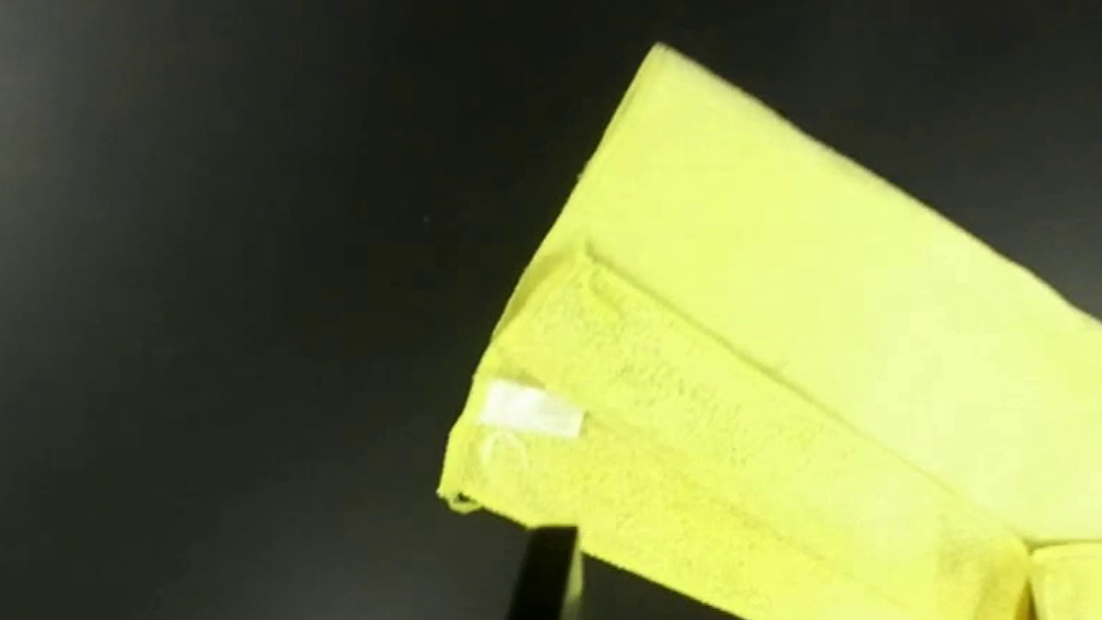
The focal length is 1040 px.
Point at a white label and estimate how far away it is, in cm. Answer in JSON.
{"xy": [530, 408], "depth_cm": 39.1}
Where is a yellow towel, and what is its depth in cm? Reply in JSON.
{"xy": [887, 328], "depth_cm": 40.7}
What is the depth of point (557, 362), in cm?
38.8
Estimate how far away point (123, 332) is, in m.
0.37
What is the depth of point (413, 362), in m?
0.39
